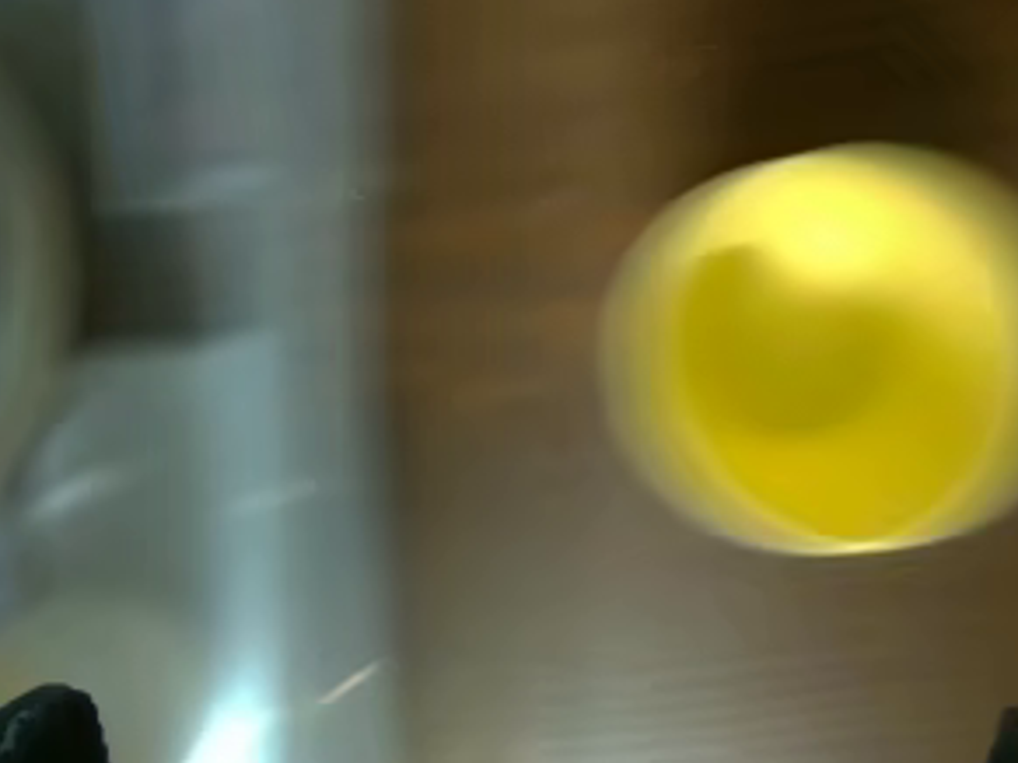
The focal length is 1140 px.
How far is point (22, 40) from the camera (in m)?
0.308
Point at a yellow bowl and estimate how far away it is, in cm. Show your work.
Pixel: (844, 341)
Opposite edges: (800, 159), (887, 548)
Span in pixels = sqrt((887 - 800)**2 + (548 - 159)**2) = 399 px
Actual span ~ 7.6 cm
Depth = focal length * actual span / span in pixels = 1140 * 7.6 / 399 = 21.7 cm
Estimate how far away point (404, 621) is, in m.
0.309
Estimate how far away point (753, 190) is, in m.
0.217
